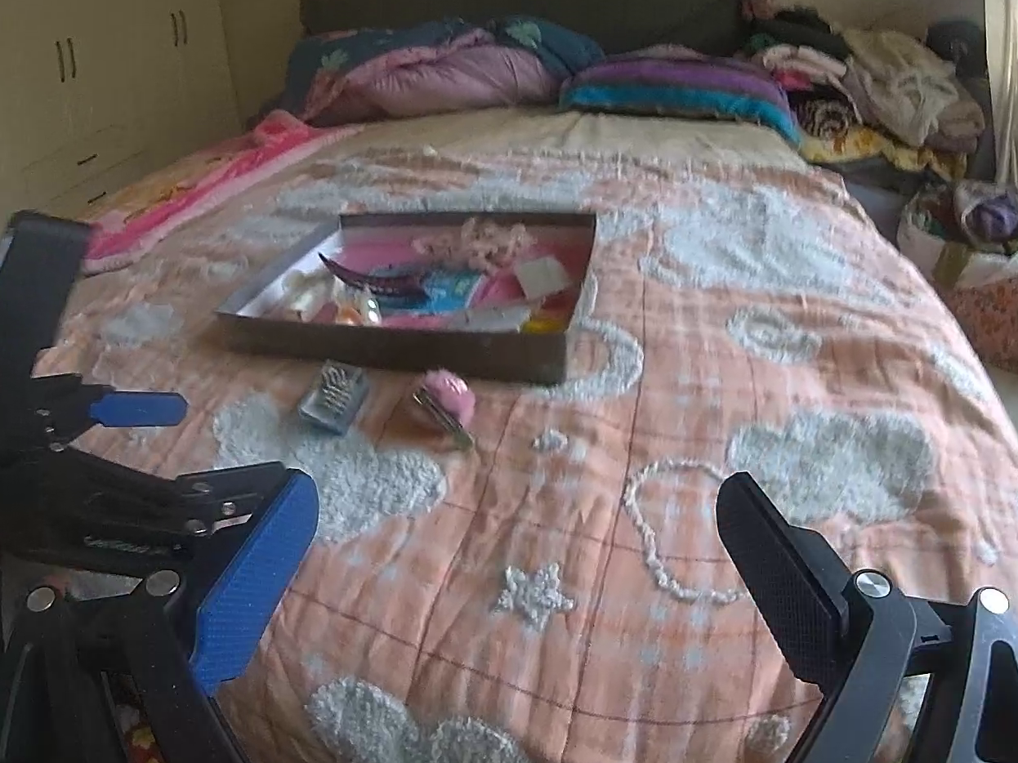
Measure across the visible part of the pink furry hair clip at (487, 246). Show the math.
Actual size ≈ 10.0 cm
Opposite edges: (423, 237), (523, 252)
Size in the image = √((523 − 423)² + (252 − 237)²) = 101 px
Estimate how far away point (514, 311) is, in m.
0.344
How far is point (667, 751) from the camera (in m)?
0.146
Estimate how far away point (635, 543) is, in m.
0.228
